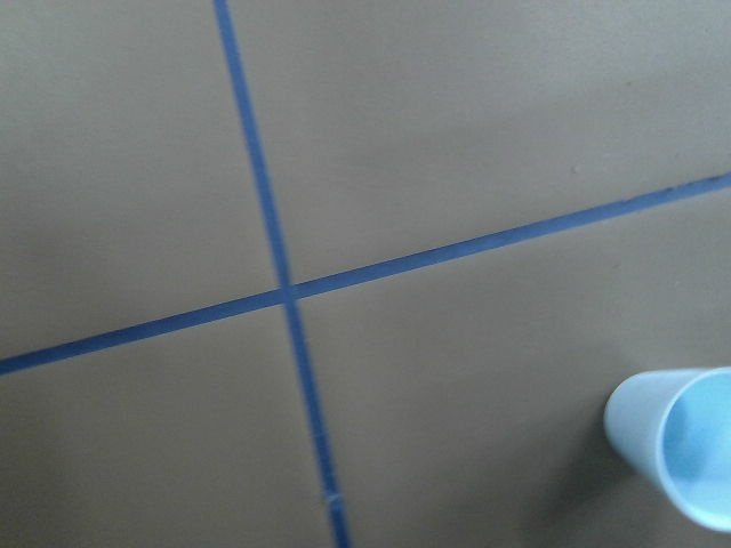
Q1. Where along the depth axis is the spot at (684, 138), counting from the camera? Report lengths in inches. Reply in plain English.
A1. That's 14.2 inches.

Q2. How far off is the spot at (96, 443) from whoever took this picture? Report lengths in inches. Reply in plain English.
A2. 13.4 inches, roughly.

Q3. I want to know how far the spot at (631, 370) is from the camera. Report lengths in inches. Reply in plain English.
A3. It's 13.6 inches away.

Q4. depth of the spot at (366, 255)
Report lengths in inches. Reply in plain English.
A4. About 13.8 inches.

